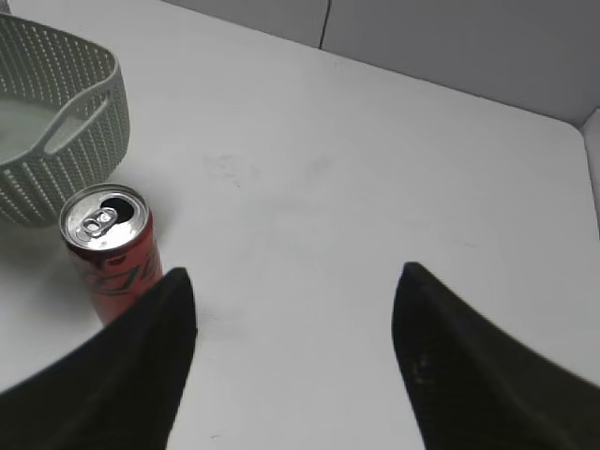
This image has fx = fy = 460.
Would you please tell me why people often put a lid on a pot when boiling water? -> A lid traps heat, so the water boils faster and uses less energy.
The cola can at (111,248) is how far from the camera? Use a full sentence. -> The cola can at (111,248) is at a depth of 10.5 in.
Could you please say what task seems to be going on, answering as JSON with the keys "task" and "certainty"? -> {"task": "possibly picking up the red can, perhaps to put it in the basket", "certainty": "low"}
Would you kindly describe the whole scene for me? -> A red drink can with an opened top stands on a white surface, next to a pale grey-green basket with a perforated pattern. Two dark, blurry gripper fingers reach in from the bottom of the view. Most of the surface is empty, and a grey panel or wall runs along the back.
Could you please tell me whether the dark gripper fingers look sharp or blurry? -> They look blurry.
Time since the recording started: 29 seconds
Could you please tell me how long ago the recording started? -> 29 seconds ago.
